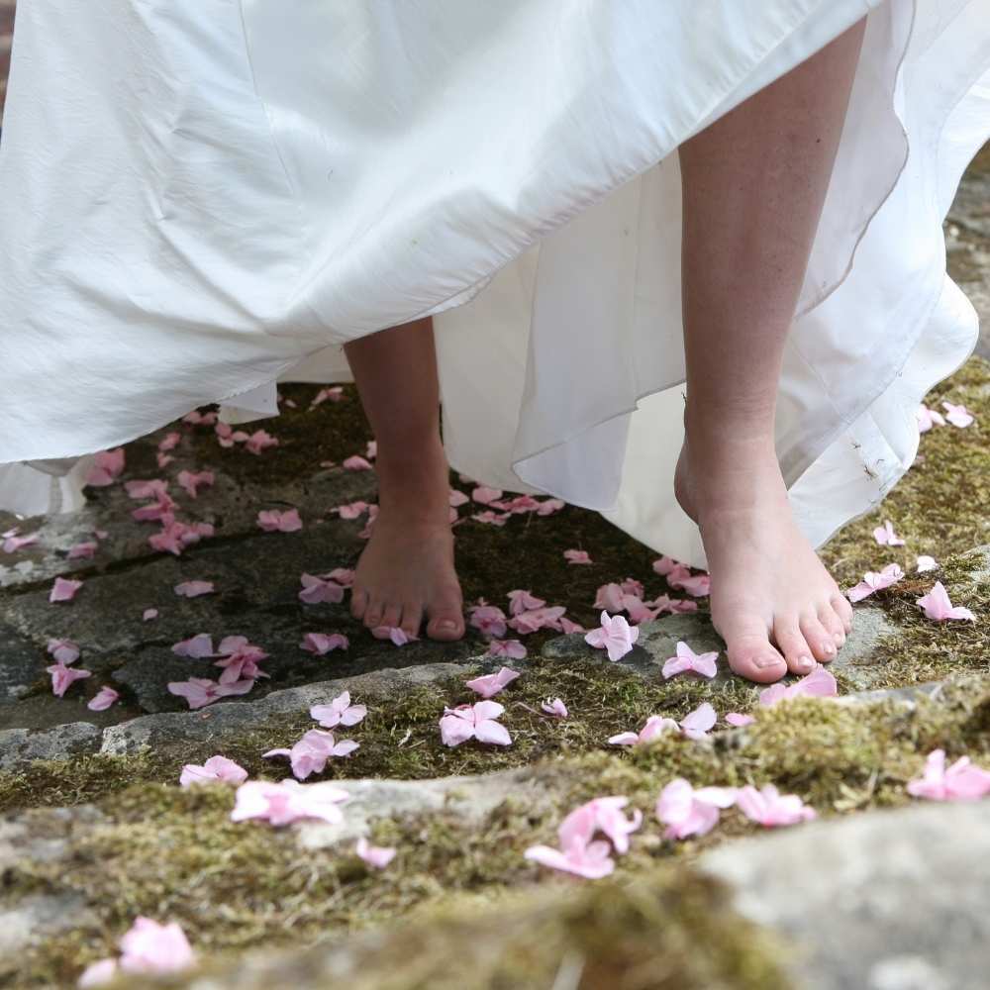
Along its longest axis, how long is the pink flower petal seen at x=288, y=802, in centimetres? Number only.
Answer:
6.3
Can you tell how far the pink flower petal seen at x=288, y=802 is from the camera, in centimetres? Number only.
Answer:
104.3
